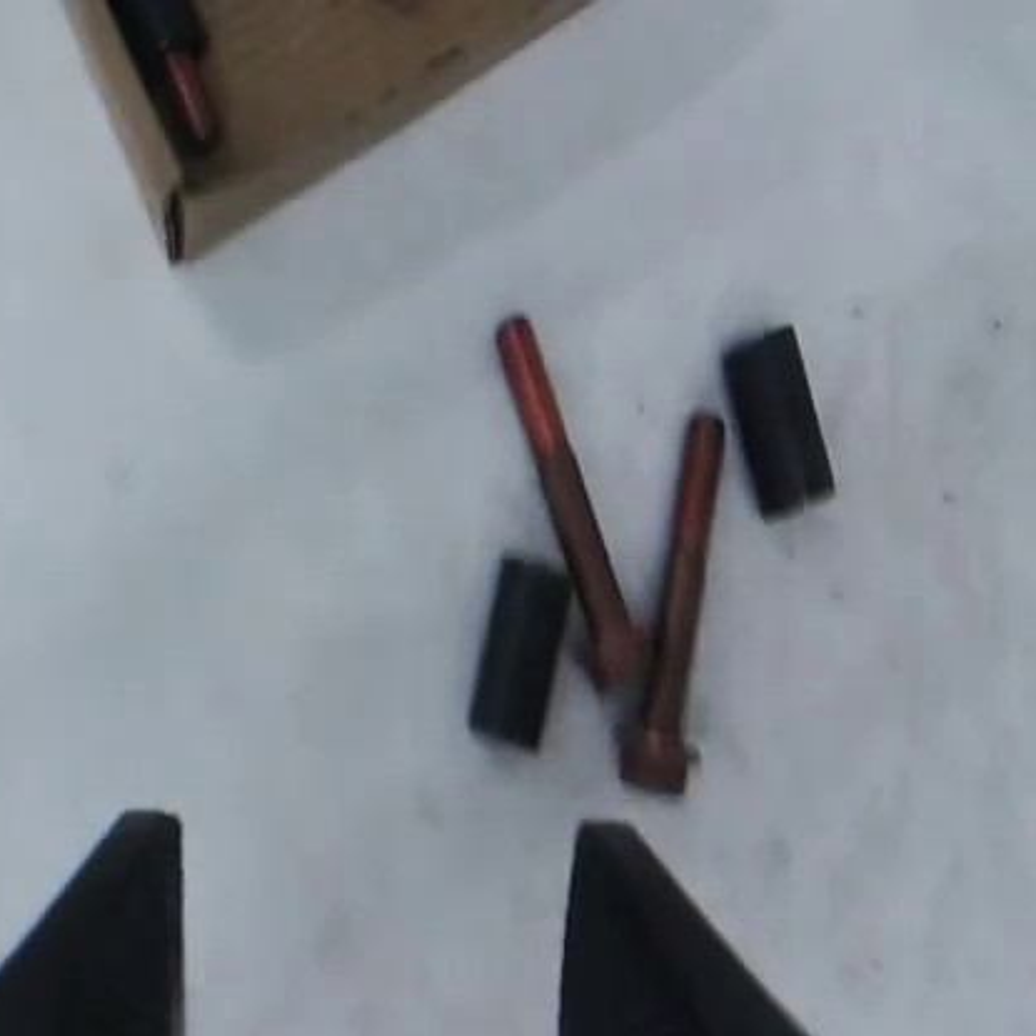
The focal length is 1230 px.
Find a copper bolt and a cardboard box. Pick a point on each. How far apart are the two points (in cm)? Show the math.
Copper bolt: pixel (617, 637), depth: about 26.8 cm
Cardboard box: pixel (310, 76), depth: about 26.7 cm
Difference across the image: about 13.8 cm
Depth difference = 26.8 - 26.7 = 0.1 cm
Total distance = sqrt(difference across the image^2 + depth difference^2) = sqrt(13.8^2 + 0.1^2) = 13.8 cm
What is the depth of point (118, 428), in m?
0.27
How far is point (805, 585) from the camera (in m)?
0.28
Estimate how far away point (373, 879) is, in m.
0.27
